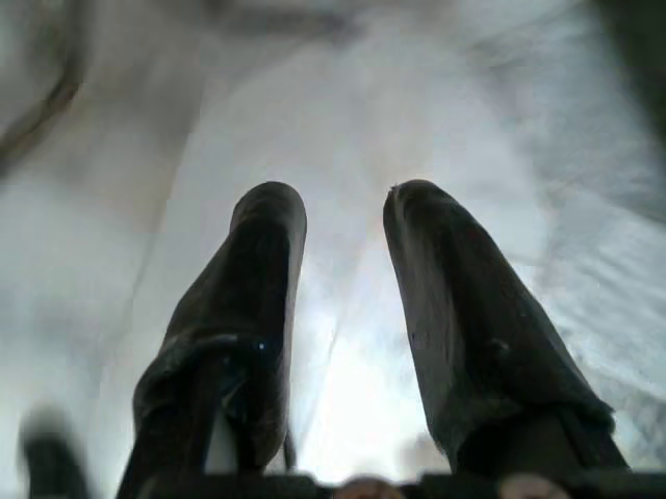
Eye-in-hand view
[request] Is the surface at x=596, y=148 less than 70 inches from the camera? Return a boolean.
[reply] true
[request] From the camera, how far is the surface at x=432, y=74?
[reply] 33.8 inches
[request] What's the depth to the surface at x=561, y=20?
[reply] 35.1 inches
[request] What's the depth to the surface at x=398, y=111?
[reply] 33.1 inches
[request] Between the surface at x=316, y=105 and the surface at x=123, y=316, which is at greater depth?
[reply] the surface at x=316, y=105
[request] In this picture, how far from the camera is the surface at x=587, y=335?
[reply] 30.4 inches
